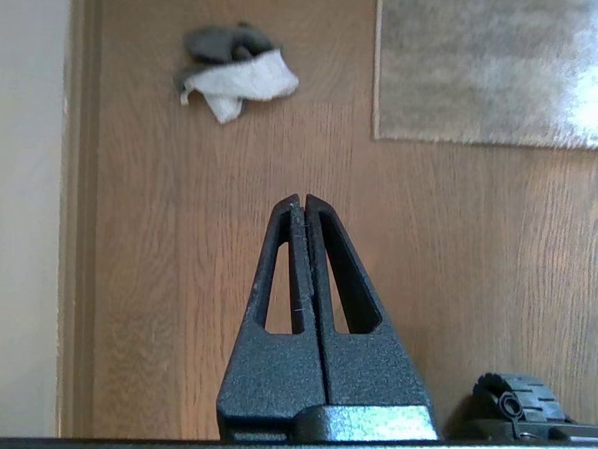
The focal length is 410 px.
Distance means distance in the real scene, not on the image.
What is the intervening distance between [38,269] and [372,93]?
19.72 inches

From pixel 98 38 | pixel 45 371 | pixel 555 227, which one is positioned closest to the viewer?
pixel 45 371

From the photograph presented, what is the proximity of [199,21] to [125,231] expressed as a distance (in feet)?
1.052

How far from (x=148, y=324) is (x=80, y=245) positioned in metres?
0.151

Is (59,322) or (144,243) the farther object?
(144,243)

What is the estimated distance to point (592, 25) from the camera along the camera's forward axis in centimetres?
62.3

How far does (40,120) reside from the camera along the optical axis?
44.4 cm

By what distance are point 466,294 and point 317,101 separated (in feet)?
1.187

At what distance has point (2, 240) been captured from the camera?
386mm

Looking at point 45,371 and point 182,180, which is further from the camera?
point 182,180

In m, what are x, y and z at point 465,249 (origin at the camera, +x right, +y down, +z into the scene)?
(0.244, 0.037, 0.626)

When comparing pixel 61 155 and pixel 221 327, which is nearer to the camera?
pixel 61 155

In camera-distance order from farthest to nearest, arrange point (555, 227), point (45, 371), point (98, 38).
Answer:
point (555, 227) → point (98, 38) → point (45, 371)

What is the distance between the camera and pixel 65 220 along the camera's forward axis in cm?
50.1

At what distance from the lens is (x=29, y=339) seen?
445 mm

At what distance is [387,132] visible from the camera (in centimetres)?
60.5

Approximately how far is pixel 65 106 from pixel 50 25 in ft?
0.302

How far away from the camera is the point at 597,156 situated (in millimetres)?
638

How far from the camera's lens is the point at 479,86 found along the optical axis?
611 millimetres

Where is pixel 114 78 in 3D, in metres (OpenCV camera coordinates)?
(-0.267, -0.210, 0.569)

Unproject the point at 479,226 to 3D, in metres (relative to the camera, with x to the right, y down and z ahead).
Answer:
(0.266, 0.004, 0.627)

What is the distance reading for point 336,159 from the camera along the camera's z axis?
605 millimetres

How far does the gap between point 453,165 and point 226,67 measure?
0.354 meters
